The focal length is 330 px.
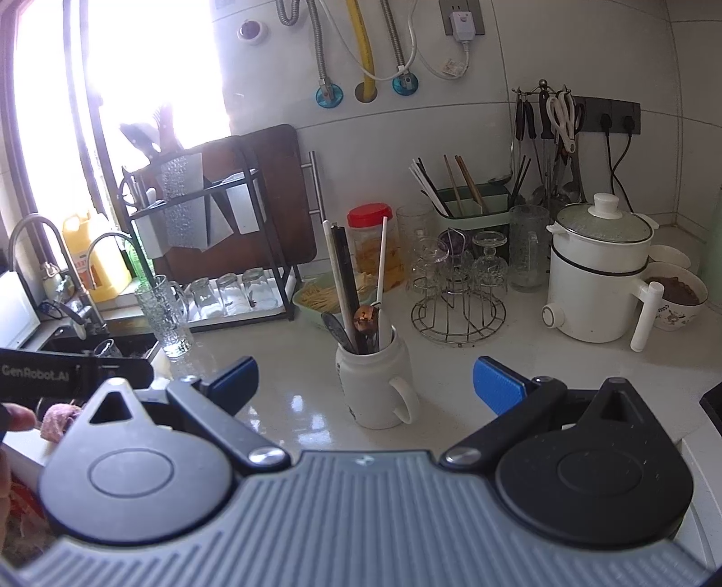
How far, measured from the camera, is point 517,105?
0.567 metres

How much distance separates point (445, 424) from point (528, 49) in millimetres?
768

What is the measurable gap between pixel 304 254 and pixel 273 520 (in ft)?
2.216

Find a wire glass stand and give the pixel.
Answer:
[458,312]

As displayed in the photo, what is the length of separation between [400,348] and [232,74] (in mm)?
656

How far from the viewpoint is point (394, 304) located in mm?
661

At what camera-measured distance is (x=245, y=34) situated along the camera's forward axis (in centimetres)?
52.4

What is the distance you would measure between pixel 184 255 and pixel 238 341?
253 mm

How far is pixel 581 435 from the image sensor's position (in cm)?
5.3

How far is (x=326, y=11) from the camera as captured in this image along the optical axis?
52.3cm

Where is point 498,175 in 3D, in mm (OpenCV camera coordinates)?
(308, -236, 697)

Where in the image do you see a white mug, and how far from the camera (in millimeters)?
(375,384), 362 millimeters

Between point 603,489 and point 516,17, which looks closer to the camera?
point 603,489

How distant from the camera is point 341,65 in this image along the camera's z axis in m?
0.590

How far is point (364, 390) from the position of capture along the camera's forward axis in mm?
369

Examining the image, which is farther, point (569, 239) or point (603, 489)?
point (569, 239)

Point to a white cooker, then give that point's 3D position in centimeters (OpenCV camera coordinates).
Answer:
(600, 280), at (33.7, 0.3, 39.1)

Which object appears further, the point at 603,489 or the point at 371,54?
the point at 371,54

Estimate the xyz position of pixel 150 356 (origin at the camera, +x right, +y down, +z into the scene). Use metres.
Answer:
(-0.481, 0.176, 0.621)

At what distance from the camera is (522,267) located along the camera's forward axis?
547 millimetres

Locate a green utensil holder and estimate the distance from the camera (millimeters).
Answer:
(474, 212), 656 millimeters
